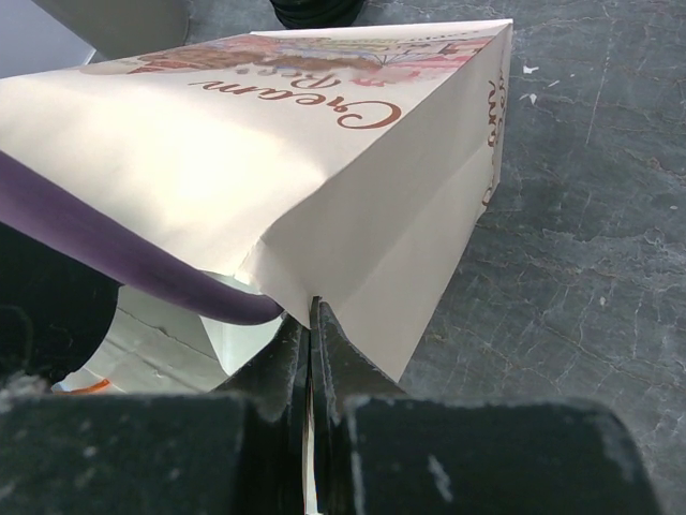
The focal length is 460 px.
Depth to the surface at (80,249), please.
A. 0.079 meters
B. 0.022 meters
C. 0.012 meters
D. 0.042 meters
A
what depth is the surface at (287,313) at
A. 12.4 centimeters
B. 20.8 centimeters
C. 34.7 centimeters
A
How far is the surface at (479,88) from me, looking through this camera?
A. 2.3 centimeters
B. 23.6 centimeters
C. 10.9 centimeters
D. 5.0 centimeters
B
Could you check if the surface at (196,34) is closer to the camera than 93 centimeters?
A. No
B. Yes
B
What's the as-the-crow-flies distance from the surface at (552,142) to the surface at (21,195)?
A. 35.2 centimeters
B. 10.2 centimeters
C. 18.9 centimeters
A
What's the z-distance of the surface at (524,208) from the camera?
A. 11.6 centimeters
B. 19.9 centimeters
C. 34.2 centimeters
C
